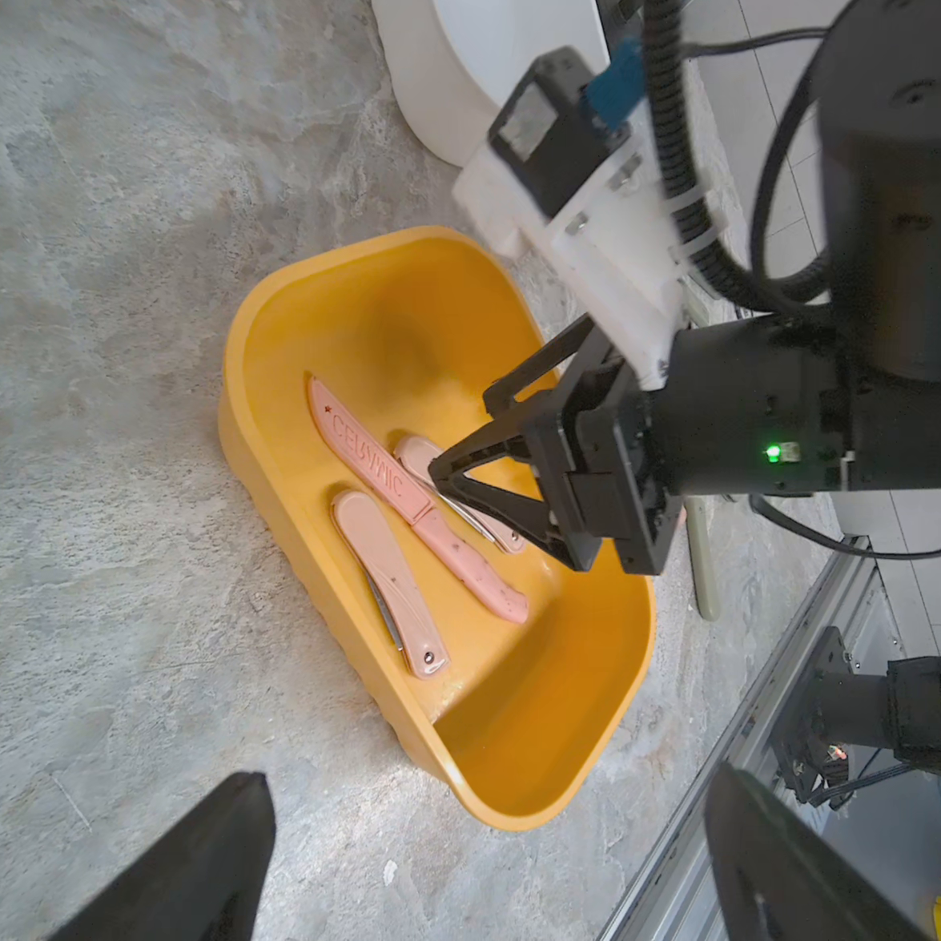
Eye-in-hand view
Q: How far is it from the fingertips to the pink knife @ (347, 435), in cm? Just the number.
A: 19.8
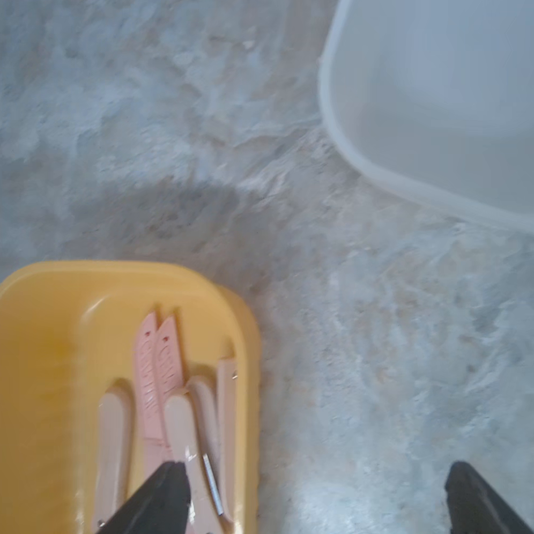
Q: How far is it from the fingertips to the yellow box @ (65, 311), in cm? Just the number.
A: 24.6
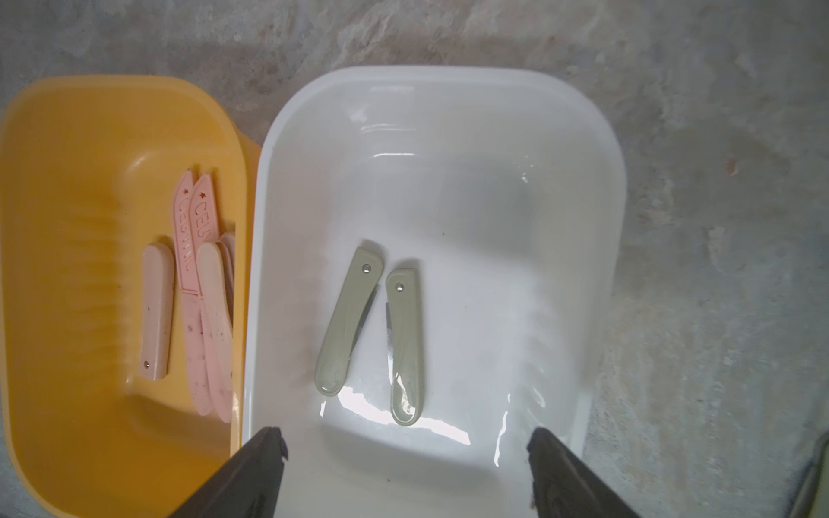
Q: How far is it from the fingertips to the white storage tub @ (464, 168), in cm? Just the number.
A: 15.3
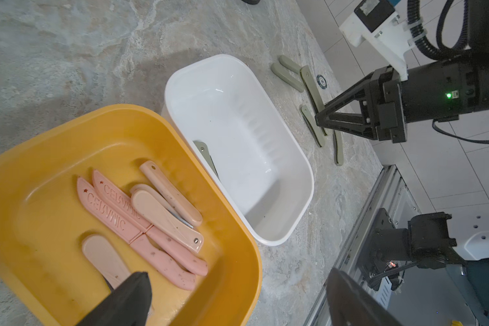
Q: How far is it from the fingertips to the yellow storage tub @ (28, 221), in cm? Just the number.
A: 21.7
